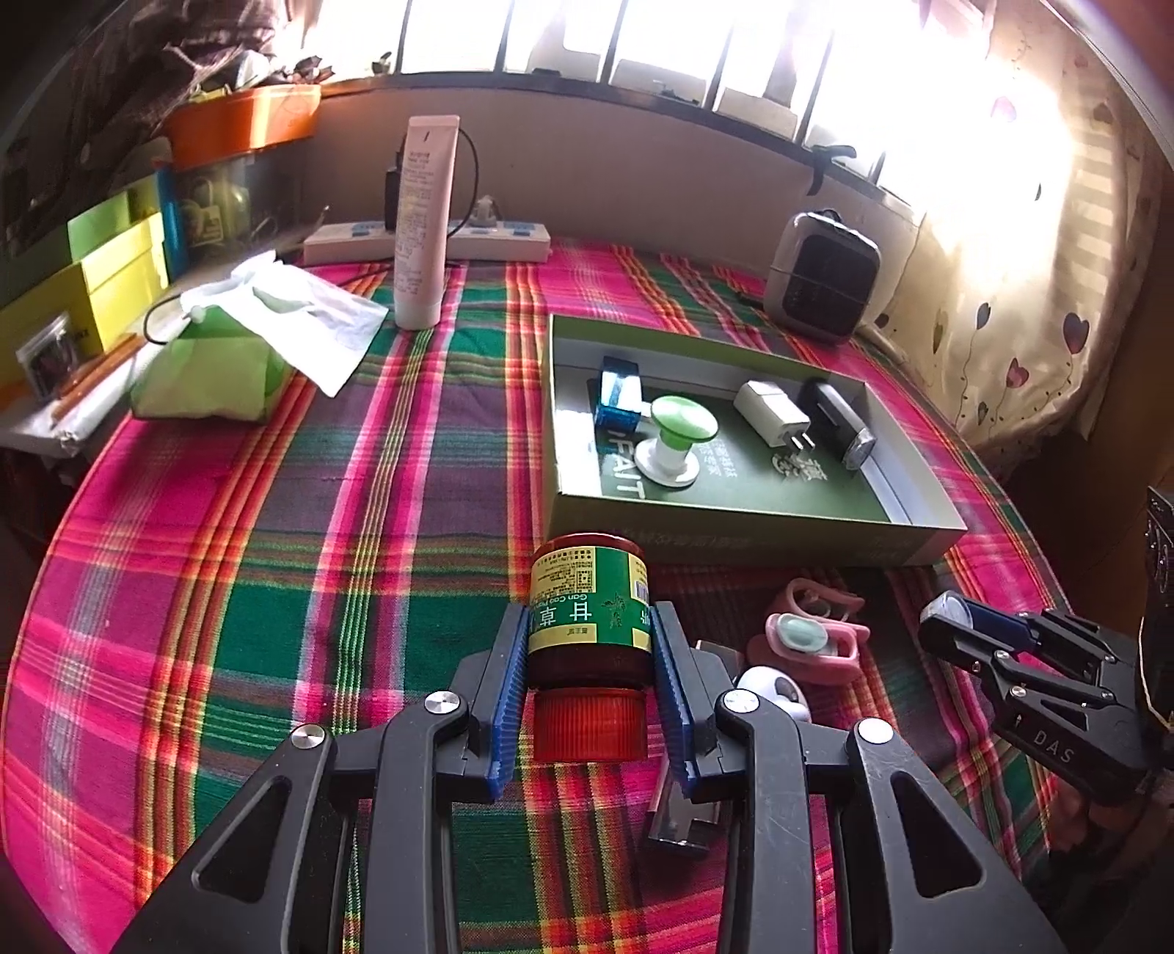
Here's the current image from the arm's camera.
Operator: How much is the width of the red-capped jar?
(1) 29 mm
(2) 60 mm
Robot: 1
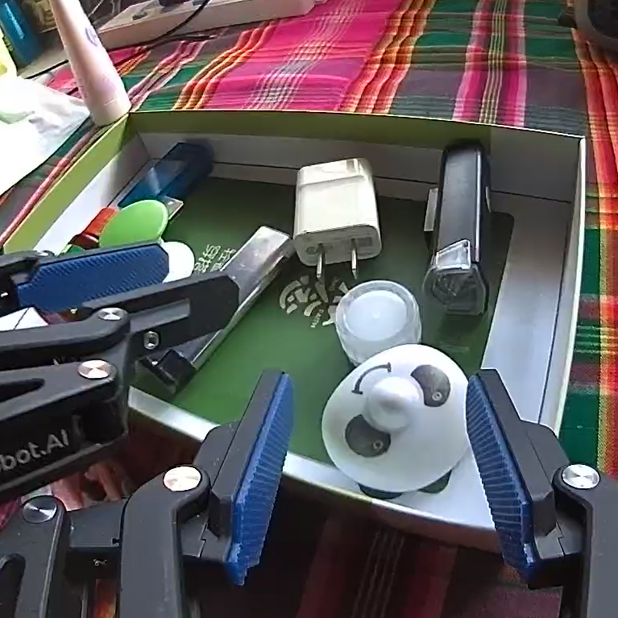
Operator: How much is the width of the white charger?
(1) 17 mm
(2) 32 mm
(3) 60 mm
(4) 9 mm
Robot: 2
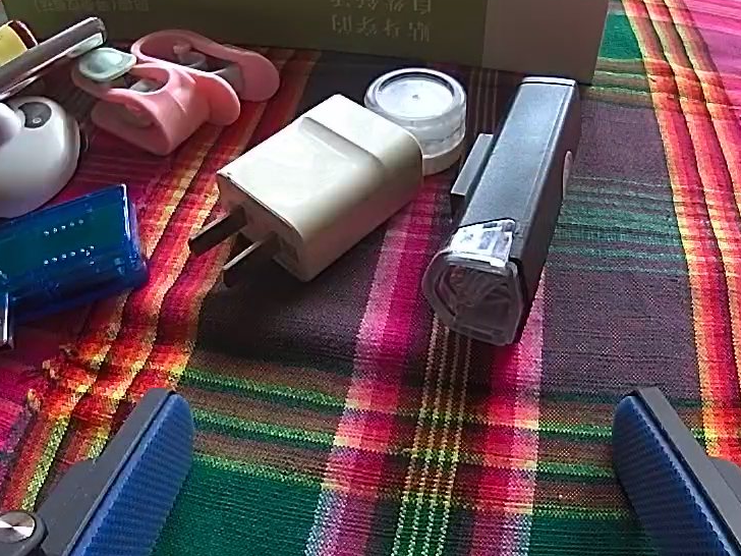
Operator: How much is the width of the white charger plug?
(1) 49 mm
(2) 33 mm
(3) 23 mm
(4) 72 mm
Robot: 2
